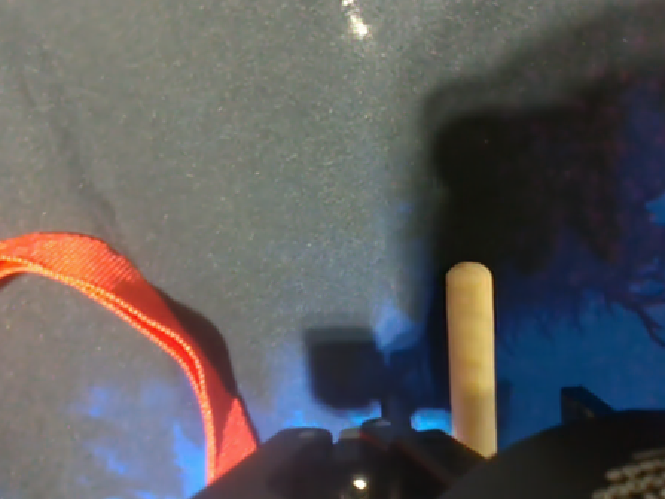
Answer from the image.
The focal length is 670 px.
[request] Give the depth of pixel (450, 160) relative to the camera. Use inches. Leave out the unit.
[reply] 8.5
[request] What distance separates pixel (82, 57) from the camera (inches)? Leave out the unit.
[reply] 8.5
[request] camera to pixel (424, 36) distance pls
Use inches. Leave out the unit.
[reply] 8.1
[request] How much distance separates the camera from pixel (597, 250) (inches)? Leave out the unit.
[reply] 8.6
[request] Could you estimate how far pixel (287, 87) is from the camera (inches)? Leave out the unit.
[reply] 8.4
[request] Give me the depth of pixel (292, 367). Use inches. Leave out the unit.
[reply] 9.3
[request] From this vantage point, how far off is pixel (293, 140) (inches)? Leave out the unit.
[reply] 8.5
